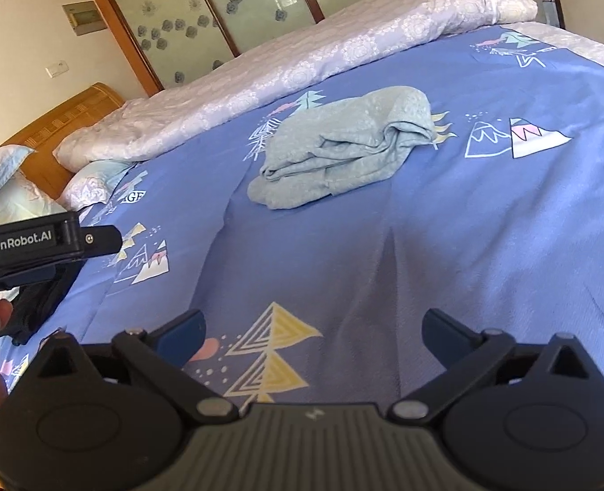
Prompt: Let me know the depth of the surface at x=208, y=14. Answer in m.
Response: 1.84

Prompt: If I'm looking through this camera, how far away is the surface at x=215, y=12? Answer in m.
Response: 1.84

Prompt: Estimate depth: the surface at x=405, y=350. Answer in m.
Response: 0.21

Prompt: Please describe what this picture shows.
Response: The picture shows a black gripper in front of a bed with a blue printed sheet, on which a folded light grey cloth lies, with pillows and a pale quilted cover towards the back.

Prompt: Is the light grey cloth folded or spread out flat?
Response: It is folded.

Prompt: Looking at this photo, what's the depth of the sheet at x=475, y=223? Answer in m.
Response: 0.28

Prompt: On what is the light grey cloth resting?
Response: On the blue printed bedsheet.

